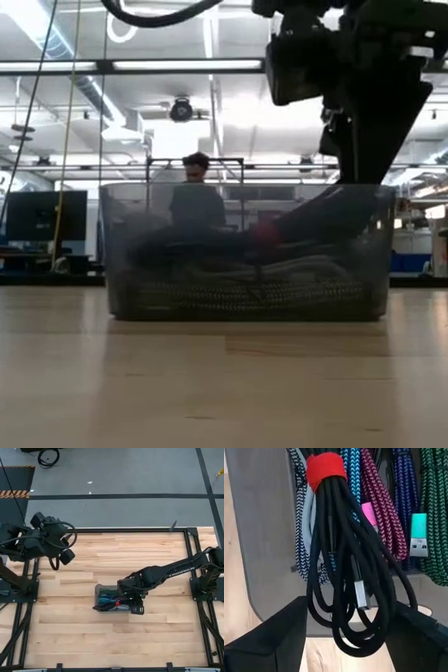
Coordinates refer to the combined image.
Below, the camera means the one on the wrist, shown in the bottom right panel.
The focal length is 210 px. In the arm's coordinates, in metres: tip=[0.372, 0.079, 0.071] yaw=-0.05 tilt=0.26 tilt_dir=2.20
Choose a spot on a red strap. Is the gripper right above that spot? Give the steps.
Red strap: at (326, 471)
Spot straight below the gripper: (345, 603)
Gap right in the picture ≈ -0.010 m
Gap up in the picture ≈ 0.066 m
Picture right, in the arm's axes = (cos(yaw), sin(yaw)) = (cos(-0.05), sin(-0.05)) = (0.999, -0.050)
Picture up, in the arm's axes = (-sin(yaw), cos(yaw)) = (0.050, 0.999)
Move = gap right × picture right + gap up × picture up = -0.010 × (0.999, -0.050) + 0.066 × (0.050, 0.999) = (-0.007, 0.066) m
Target = tip + move = (0.372, 0.079) + (-0.007, 0.066) = (0.365, 0.145) m
Length of the move = √((-0.007)² + 0.066²) = 0.066 m
Lined up (within 0.02 m)? 0.066 ≥ 0.02, so no
